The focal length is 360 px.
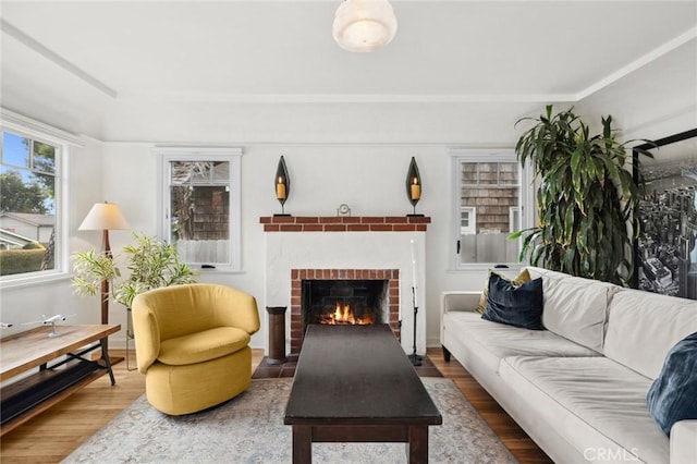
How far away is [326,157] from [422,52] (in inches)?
61.9

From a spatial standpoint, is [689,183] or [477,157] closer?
[689,183]

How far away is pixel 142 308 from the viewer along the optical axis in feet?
7.72

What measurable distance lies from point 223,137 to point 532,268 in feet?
10.9

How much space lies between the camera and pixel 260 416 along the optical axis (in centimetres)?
236

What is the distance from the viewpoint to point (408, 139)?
12.6 ft

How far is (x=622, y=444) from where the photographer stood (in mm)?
1283

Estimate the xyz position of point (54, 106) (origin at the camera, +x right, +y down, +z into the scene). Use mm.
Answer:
(-2601, -1115, 3166)

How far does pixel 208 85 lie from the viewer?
310cm

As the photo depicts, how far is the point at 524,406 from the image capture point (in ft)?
6.32

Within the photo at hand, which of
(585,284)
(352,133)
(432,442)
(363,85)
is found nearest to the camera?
(432,442)

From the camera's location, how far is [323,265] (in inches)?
143

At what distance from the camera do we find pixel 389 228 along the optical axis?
11.9 feet

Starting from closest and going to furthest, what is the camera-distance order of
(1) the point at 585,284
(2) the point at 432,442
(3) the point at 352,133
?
(2) the point at 432,442 < (1) the point at 585,284 < (3) the point at 352,133

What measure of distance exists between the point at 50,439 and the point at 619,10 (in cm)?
421

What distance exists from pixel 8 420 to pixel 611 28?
4.34 metres

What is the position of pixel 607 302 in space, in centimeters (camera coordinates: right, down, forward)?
(168, 46, 232)

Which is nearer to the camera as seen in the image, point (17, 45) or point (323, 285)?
point (17, 45)

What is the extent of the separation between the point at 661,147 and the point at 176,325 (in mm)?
3993

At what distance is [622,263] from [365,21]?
3002 millimetres

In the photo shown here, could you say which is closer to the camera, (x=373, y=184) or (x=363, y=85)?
(x=363, y=85)

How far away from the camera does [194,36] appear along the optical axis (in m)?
2.34

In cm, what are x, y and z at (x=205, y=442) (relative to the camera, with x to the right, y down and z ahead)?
(-83, 122, 207)
